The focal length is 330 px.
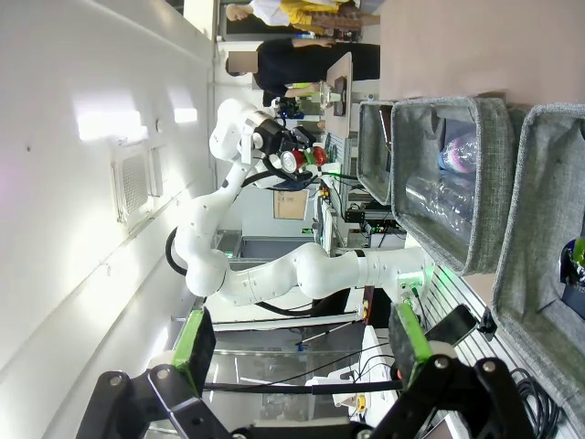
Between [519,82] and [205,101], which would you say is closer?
[519,82]

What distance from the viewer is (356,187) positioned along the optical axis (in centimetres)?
235.3

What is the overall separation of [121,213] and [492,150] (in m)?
2.935

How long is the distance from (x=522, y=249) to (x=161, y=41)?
4.249 meters

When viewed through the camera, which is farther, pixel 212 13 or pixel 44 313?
pixel 212 13

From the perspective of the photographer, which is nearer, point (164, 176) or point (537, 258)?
point (537, 258)

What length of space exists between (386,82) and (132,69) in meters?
2.884

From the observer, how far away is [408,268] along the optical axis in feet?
3.123

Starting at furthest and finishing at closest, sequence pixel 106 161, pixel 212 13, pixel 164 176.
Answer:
1. pixel 212 13
2. pixel 164 176
3. pixel 106 161

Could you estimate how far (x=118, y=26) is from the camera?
2354 mm

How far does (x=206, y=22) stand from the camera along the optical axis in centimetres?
486.8

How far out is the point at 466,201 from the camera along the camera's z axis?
41.1 cm

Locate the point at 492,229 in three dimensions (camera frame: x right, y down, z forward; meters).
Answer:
(0.234, 0.003, 0.338)

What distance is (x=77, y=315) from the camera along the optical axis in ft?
6.232

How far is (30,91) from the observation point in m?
1.419

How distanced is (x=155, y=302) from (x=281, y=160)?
300.8cm

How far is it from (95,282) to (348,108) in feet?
7.318

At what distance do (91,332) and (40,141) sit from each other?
4.599ft

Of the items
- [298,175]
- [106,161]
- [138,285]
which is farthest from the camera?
[138,285]

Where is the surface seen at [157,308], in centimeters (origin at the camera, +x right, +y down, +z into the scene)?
(-146.3, 88.8, 329.6)

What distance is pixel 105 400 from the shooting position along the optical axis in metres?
0.076

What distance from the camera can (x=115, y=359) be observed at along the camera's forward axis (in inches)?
91.58

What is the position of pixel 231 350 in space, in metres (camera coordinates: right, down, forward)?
(-0.762, 1.549, 3.876)
